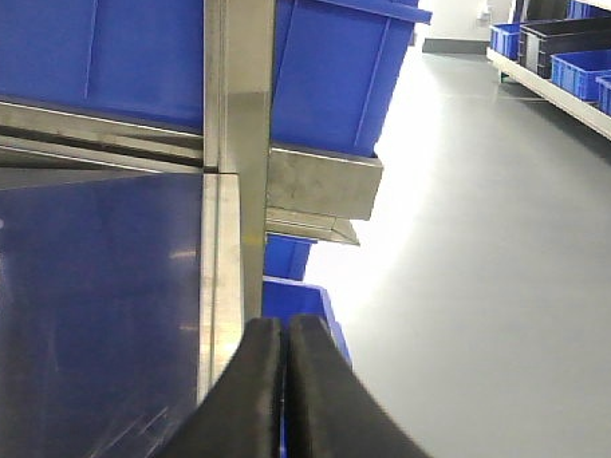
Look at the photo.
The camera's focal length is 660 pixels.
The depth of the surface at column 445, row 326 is 190.0 centimeters.
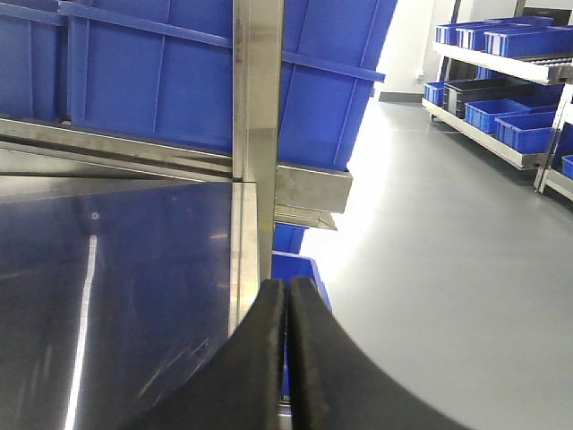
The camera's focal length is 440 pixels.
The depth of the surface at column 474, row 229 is 238.4 centimeters.
